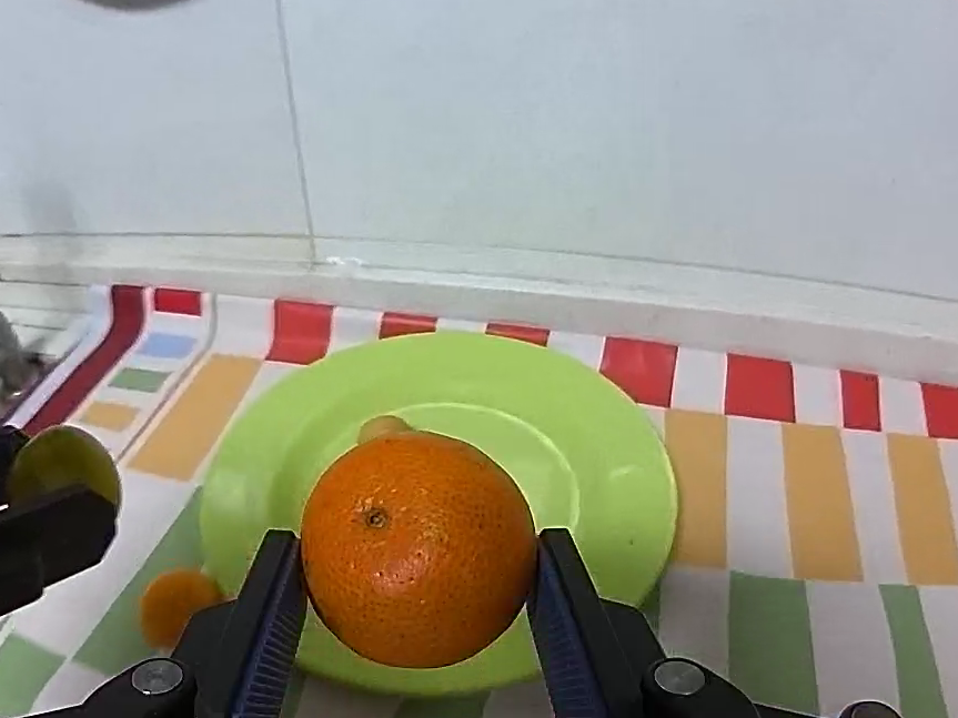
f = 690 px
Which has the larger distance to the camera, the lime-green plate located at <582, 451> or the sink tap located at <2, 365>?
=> The sink tap
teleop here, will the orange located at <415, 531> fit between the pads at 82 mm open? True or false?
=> True
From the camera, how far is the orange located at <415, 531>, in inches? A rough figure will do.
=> 4 in
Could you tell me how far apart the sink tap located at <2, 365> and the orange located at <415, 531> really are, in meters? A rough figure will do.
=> 0.44 m
